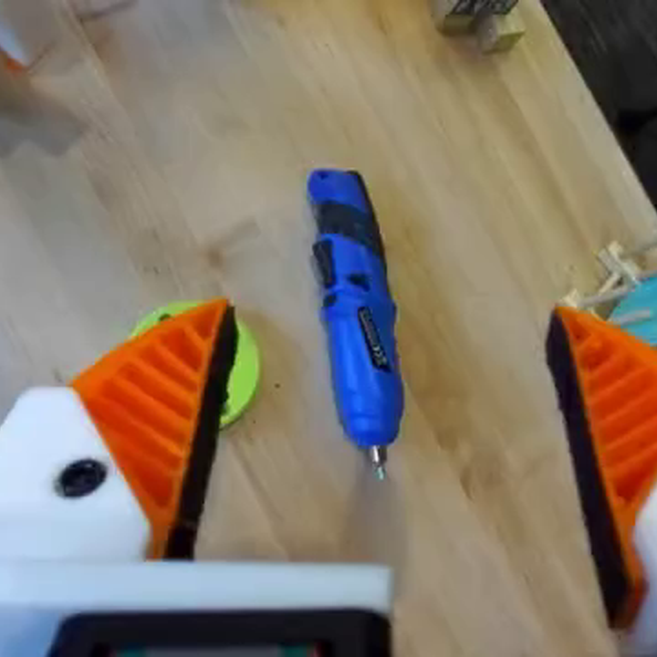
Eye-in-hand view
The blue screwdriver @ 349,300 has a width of 5.2 cm.
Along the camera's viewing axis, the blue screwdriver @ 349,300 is 46.7 cm out.
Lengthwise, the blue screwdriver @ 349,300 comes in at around 20.5 cm.
